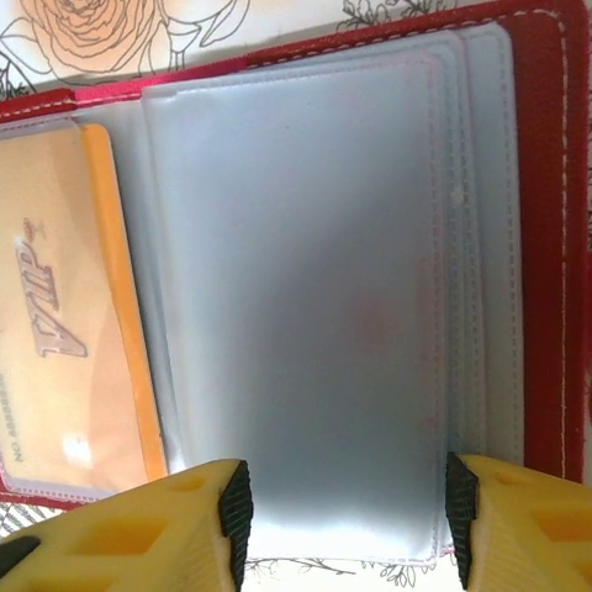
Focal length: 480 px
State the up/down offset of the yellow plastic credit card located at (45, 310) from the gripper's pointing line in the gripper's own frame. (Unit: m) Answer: 0.021 m up
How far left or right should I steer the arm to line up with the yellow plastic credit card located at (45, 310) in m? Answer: 0.072 m left
